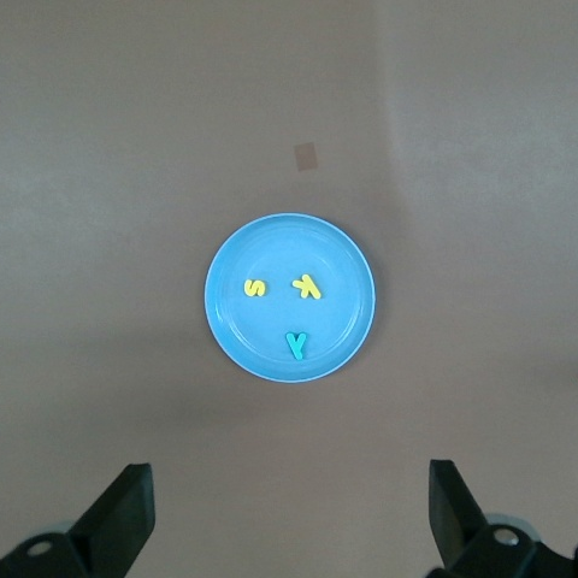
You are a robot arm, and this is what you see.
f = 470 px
What offset, measured in the gripper's frame, separates the fingertips from the blue plate near (343, 247)? Answer in mm.
Right by 34 millimeters; up by 83 millimeters; forward by 387 millimeters
